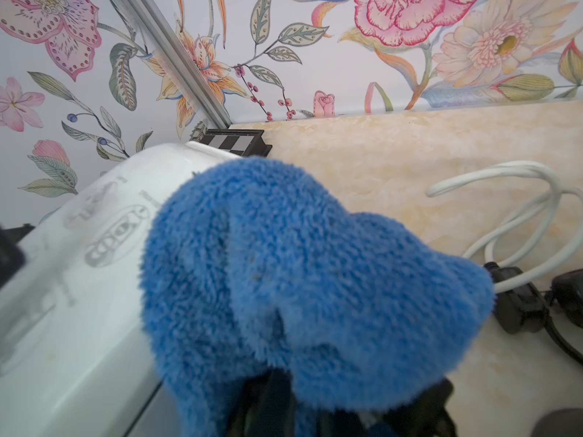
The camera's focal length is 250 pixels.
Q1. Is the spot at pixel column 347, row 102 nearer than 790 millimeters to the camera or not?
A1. Yes.

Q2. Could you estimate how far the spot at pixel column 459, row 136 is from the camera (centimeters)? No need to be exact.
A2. It's 33 centimeters away.

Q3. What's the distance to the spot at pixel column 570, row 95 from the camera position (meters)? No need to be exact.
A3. That's 0.31 meters.

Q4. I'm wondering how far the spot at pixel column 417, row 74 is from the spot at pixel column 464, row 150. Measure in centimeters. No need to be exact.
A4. Close to 14 centimeters.

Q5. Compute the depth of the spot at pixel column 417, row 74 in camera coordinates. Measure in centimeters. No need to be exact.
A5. The spot at pixel column 417, row 74 sits about 36 centimeters away.

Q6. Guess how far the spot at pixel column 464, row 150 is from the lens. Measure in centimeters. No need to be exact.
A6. 31 centimeters from the camera.

